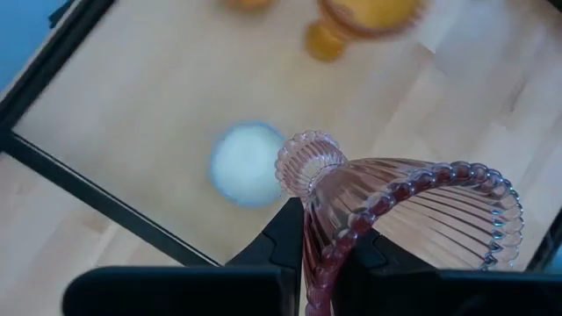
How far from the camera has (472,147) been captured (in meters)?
0.43

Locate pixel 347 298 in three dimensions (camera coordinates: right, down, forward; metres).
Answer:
(0.016, 0.034, 0.070)

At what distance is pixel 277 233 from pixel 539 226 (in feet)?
1.87

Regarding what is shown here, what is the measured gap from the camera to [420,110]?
1.372 ft

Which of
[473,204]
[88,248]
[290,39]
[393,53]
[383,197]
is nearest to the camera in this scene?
[383,197]

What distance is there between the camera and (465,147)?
43.1 centimetres

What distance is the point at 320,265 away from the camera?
75 millimetres

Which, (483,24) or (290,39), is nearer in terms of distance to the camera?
(290,39)

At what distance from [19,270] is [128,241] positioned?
125 mm

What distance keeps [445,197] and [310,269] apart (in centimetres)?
5.5

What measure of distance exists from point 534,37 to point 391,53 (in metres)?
0.25

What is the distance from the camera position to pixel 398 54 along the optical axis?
0.41m

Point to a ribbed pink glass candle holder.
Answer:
[413,211]

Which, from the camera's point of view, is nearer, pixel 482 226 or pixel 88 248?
pixel 482 226

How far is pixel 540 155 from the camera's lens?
0.45 m

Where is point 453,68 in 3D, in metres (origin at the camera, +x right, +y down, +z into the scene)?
(0.257, -0.140, 0.426)

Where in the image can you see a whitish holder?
[248,162]

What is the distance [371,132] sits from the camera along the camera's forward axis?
406 millimetres

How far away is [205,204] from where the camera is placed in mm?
257
